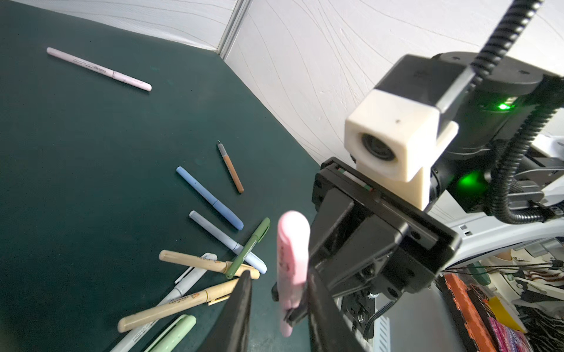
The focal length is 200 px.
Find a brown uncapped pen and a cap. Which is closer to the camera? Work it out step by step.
Brown uncapped pen: at (231, 167), depth ~ 38.9 cm
Cap: at (291, 259), depth ~ 7.9 cm
Depths: 7.9 < 38.9
Answer: cap
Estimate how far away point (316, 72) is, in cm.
64.1
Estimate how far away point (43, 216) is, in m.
0.197
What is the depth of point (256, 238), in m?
0.312
